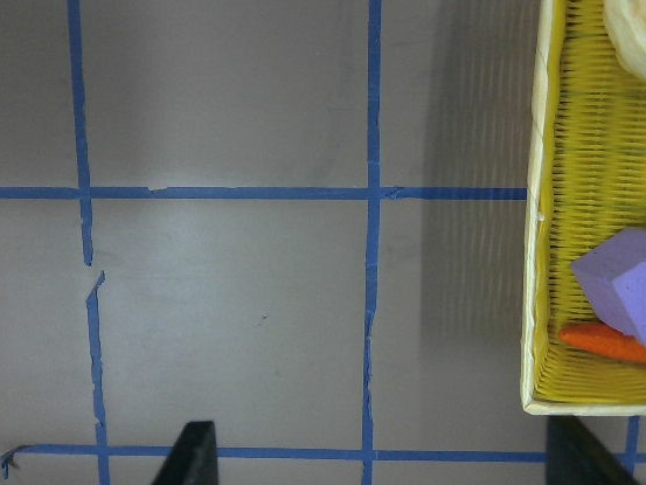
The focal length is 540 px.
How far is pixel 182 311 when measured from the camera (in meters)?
0.478

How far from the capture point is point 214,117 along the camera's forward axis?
0.446m

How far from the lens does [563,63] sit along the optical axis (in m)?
0.418

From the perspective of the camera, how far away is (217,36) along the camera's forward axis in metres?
0.434

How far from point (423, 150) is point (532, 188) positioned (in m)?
0.102

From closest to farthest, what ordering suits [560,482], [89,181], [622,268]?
1. [560,482]
2. [622,268]
3. [89,181]

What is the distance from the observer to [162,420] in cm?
49.8

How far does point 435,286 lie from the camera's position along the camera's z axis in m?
0.463

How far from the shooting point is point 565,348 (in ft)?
1.465

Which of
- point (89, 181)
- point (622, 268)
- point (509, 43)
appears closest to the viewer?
point (622, 268)

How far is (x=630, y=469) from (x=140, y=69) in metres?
0.550

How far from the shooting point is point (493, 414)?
1.578ft

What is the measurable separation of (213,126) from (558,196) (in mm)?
288

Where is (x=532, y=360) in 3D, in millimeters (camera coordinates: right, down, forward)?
(153, 86, 394)

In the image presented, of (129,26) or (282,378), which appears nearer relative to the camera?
(129,26)

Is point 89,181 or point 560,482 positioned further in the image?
point 89,181

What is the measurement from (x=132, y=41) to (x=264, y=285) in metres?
0.226

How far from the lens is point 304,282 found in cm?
46.8

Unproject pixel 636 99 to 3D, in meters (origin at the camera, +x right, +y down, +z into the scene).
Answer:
(0.248, -0.113, 0.421)

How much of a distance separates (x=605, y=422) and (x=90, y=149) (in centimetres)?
50.6

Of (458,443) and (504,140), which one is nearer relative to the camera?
(504,140)

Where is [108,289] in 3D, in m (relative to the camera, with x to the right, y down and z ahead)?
(-0.187, 0.041, 0.478)

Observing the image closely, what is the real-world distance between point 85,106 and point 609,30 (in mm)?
413
